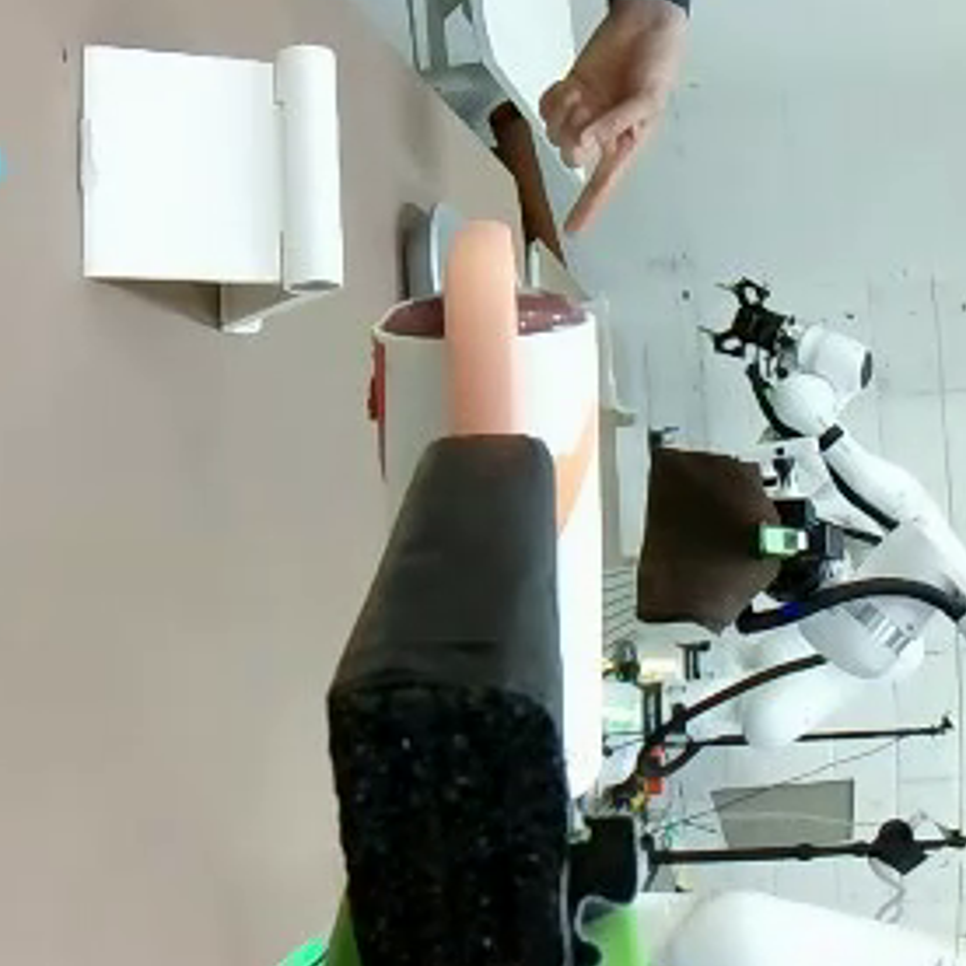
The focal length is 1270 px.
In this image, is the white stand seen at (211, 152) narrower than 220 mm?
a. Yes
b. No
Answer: a
